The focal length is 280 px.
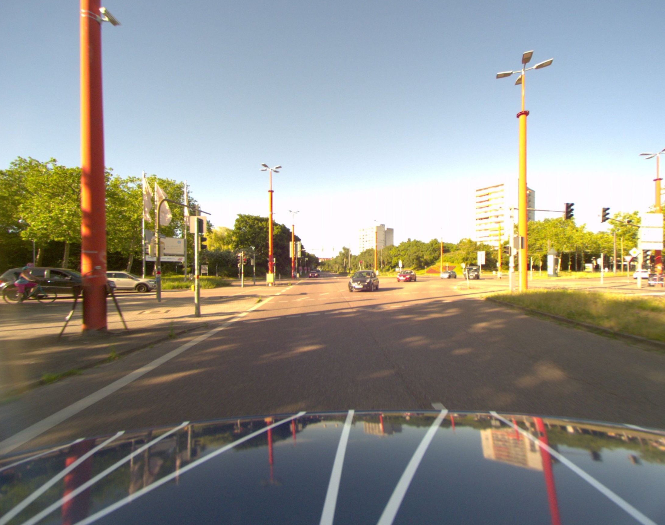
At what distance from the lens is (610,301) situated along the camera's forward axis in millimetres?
8514

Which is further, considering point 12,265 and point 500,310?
point 12,265

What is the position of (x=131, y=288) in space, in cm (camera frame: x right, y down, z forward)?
(-1405, 183, 2048)

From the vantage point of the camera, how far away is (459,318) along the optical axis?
328 inches

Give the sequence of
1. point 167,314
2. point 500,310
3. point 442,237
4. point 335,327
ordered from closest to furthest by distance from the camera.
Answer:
1. point 335,327
2. point 500,310
3. point 167,314
4. point 442,237

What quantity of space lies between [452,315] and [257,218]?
199 feet

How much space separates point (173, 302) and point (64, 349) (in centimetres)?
908

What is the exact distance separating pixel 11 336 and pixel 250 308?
6922 millimetres

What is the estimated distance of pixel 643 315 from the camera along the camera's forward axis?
20.6ft

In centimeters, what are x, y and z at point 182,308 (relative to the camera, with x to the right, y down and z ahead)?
(-680, 210, 1308)

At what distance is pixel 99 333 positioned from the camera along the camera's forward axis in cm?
705

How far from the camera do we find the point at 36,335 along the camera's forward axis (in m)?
7.95

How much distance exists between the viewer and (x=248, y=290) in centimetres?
2369

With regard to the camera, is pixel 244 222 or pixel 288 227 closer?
pixel 244 222

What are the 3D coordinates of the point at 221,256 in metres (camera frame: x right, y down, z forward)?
(-22.35, -1.10, 58.07)

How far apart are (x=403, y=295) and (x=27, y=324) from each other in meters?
15.3

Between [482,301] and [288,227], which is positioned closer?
[482,301]

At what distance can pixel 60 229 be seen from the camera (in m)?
23.8

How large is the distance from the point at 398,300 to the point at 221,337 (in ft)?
29.0

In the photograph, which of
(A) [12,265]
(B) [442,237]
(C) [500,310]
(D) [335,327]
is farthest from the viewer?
(B) [442,237]

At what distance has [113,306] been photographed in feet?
23.1

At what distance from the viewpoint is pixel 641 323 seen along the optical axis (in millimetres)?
5115

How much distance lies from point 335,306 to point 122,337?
739 centimetres
